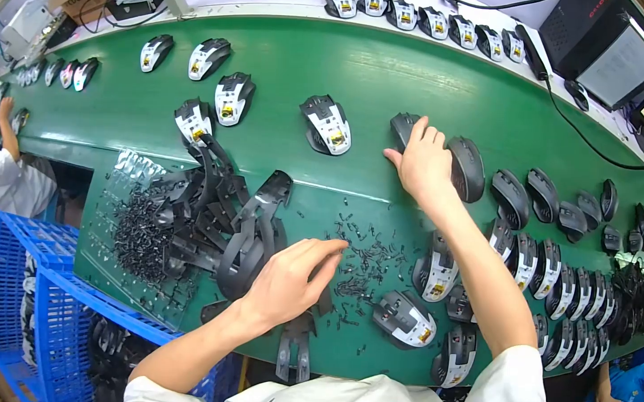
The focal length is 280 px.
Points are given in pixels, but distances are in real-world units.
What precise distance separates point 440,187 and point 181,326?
46.5cm

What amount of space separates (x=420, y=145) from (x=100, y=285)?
2.165 feet

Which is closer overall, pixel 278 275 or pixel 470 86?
pixel 278 275

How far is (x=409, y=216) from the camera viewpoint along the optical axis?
0.436 metres

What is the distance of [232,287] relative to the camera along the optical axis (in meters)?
0.374

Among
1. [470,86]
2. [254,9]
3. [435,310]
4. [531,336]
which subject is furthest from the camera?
[254,9]

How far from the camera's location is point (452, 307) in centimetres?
38.3

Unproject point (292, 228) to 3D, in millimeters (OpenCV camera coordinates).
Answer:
(-45, 43, 425)

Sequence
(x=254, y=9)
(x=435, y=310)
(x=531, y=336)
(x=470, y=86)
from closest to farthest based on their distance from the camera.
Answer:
(x=531, y=336)
(x=435, y=310)
(x=470, y=86)
(x=254, y=9)

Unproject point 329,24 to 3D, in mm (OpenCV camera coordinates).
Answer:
(21, -393, 519)

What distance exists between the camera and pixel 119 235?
407 mm

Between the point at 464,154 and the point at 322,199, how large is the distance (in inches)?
10.15

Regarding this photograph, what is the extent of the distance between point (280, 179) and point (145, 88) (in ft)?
1.433

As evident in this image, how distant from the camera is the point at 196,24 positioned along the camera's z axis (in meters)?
0.536

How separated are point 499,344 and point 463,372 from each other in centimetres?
13.7

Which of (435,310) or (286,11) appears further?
(286,11)

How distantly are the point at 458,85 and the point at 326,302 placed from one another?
49.8cm

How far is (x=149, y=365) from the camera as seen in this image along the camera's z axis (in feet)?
0.880

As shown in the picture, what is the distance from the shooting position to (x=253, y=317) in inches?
11.70

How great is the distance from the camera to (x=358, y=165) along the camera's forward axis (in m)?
0.458

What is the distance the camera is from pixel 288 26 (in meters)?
0.514

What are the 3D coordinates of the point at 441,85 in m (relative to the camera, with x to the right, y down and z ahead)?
(0.248, -0.238, 0.490)
